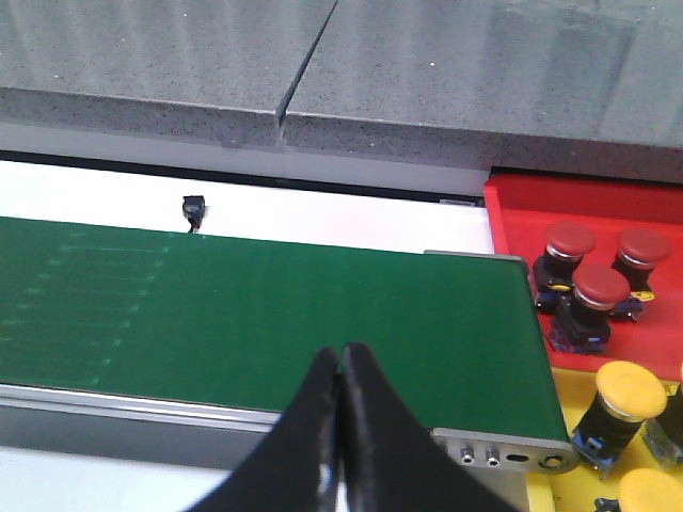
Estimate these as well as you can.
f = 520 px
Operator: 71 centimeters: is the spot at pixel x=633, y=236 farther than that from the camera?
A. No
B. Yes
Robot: A
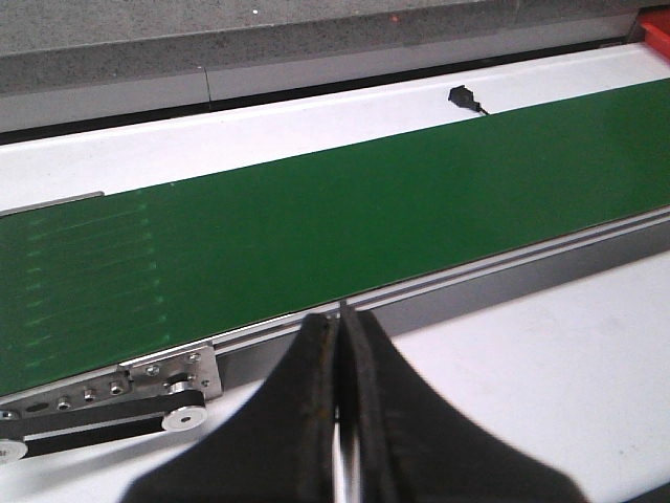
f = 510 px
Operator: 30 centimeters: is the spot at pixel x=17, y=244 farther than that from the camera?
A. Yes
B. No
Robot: A
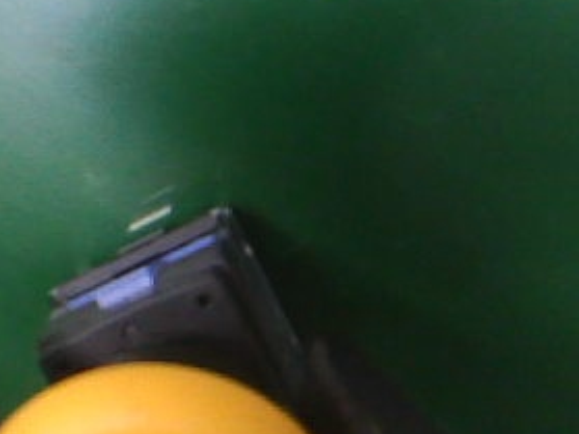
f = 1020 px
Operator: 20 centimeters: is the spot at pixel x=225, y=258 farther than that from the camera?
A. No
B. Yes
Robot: A
